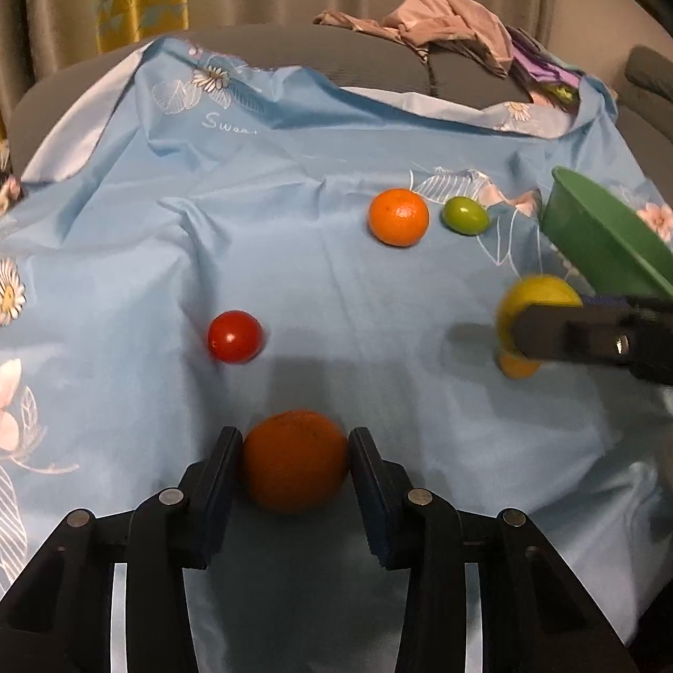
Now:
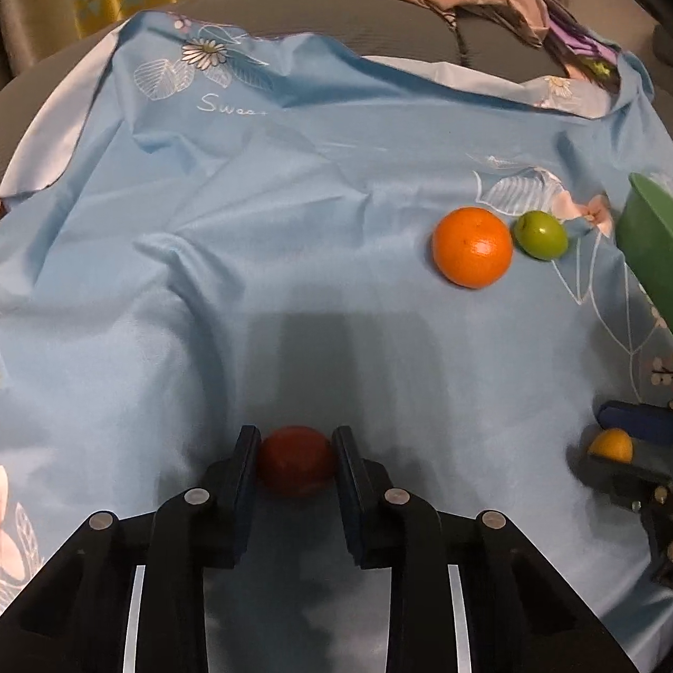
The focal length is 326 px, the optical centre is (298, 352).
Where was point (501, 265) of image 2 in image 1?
[418, 226]
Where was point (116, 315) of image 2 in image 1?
[140, 241]
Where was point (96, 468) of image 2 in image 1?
[103, 349]
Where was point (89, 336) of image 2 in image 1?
[118, 254]
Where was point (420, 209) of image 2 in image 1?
[361, 195]
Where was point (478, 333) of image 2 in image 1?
[400, 274]
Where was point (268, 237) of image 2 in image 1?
[248, 208]
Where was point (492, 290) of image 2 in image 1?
[417, 250]
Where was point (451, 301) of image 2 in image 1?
[381, 255]
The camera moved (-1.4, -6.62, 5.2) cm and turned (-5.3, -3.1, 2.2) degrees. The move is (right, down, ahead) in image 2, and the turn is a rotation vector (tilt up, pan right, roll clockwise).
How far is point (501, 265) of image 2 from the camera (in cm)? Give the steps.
Same point in image 1: (418, 226)
Lens distortion: too large to triangulate
Depth ≈ 14.2 cm
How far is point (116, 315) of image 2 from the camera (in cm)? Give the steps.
Same point in image 1: (140, 241)
Lens distortion: too large to triangulate
Depth ≈ 12.4 cm
